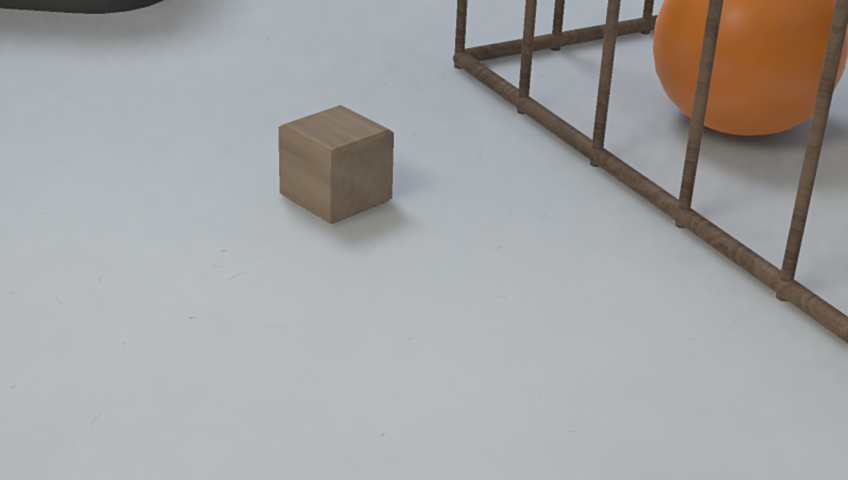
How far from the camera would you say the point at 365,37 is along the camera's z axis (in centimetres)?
55.7

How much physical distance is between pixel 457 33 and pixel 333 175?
138 mm

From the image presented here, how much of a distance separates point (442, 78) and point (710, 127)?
0.359 feet

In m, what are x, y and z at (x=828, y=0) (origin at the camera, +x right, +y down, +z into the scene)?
(0.140, -0.083, 0.455)

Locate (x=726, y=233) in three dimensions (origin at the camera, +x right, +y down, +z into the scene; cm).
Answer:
(9.4, -0.2, 40.8)

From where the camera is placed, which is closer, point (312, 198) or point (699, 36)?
point (312, 198)

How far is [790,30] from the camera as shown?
0.445 meters

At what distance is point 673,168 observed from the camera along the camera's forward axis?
0.461 m

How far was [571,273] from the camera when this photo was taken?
1.304ft

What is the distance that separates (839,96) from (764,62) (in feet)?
0.293

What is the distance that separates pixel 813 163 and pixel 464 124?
6.07 inches

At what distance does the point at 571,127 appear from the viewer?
1.543 feet

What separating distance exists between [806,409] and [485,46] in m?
0.240

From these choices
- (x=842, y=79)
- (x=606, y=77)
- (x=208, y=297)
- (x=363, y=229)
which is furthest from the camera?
(x=842, y=79)

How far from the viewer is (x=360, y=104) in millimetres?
498

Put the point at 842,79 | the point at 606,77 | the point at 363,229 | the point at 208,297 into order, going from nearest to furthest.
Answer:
the point at 208,297 < the point at 363,229 < the point at 606,77 < the point at 842,79

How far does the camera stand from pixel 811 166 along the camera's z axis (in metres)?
0.366

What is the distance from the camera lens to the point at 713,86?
45.6cm

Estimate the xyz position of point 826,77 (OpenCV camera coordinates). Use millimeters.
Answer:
(108, -44, 352)

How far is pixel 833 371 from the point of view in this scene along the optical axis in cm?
35.8

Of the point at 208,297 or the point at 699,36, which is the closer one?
the point at 208,297

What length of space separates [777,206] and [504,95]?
0.378ft
